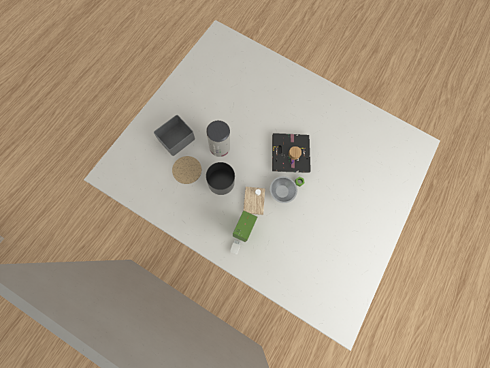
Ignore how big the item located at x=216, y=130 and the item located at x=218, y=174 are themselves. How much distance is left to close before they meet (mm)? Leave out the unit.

40

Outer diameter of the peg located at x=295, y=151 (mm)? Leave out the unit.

38

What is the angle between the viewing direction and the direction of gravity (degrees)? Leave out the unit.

16

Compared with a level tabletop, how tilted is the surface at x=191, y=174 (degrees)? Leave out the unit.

0

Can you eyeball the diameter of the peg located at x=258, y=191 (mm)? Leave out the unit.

16

